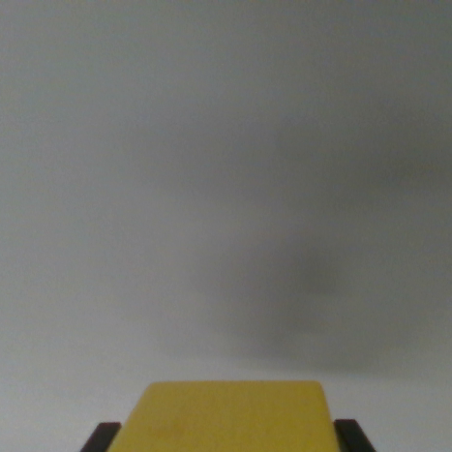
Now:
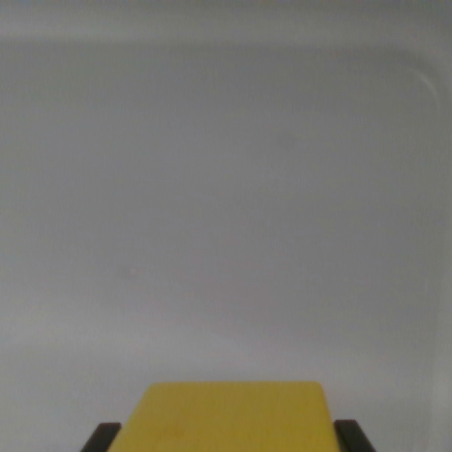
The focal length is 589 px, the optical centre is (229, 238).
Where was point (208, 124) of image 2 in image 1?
[112, 99]
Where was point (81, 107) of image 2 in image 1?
out of view
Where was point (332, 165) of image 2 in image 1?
[397, 197]
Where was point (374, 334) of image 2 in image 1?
out of view
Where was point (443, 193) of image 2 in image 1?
out of view
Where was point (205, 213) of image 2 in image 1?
[108, 299]
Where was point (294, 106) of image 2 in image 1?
[310, 59]
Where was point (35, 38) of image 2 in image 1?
out of view
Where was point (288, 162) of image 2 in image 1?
[295, 187]
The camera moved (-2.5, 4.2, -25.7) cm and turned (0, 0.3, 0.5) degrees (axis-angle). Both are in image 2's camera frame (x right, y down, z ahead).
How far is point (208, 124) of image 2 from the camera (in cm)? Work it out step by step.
Same point in image 1: (112, 99)
Lens distortion: small
Corrected for the turn = (112, 99) rotated by (0, -0.3, -0.5) degrees = (108, 100)
Shift in x = 108 - 208 = -100 px
Pixels from centre = 108 - 229 = -121 px
Depth = (focal length · move right - pixels from centre · move ahead) / shift = (589 · (-2.5) - (-121) · (-25.7)) / (-100) = (-1472.5 - 3109.7) / (-100) = -4582.2 / (-100) = 45.8 cm
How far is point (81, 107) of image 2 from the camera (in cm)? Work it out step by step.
Same point in image 1: out of view, so can't triangulate
Depth ≈ 46.4 cm
